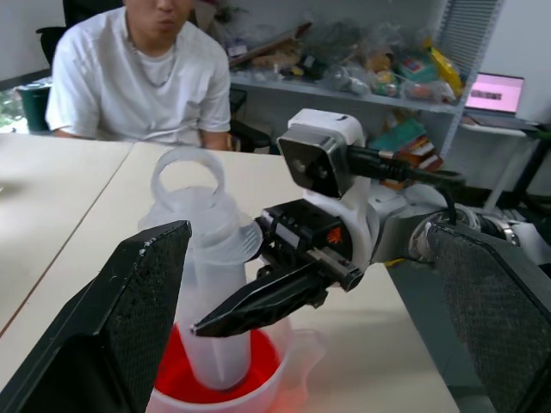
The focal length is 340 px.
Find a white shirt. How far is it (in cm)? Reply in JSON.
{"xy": [104, 98], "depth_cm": 83.3}
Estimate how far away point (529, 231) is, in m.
0.319
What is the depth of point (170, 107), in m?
0.879
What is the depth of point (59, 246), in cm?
38.0
